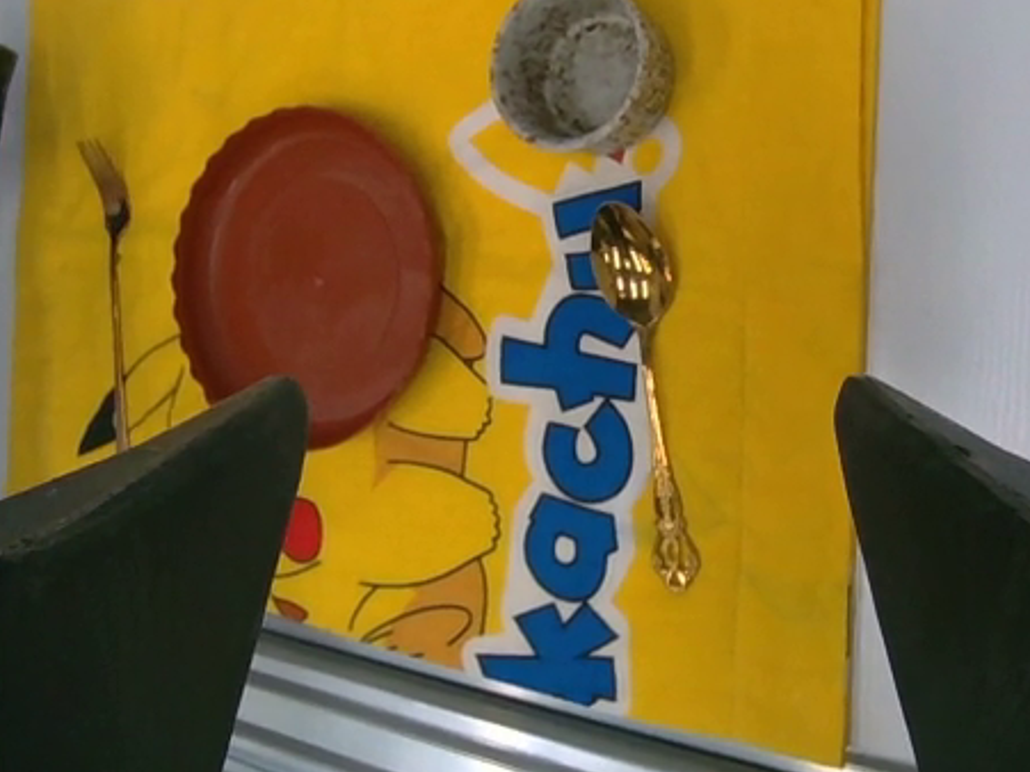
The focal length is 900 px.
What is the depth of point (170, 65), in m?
0.526
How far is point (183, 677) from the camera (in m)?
0.104
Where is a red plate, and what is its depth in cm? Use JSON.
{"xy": [309, 268], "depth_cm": 46.9}
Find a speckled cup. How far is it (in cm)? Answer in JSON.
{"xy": [578, 58], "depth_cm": 39.6}
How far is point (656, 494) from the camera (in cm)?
37.9
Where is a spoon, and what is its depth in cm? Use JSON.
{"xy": [629, 256], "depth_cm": 36.7}
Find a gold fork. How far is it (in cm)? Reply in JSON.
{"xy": [106, 177], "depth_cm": 54.9}
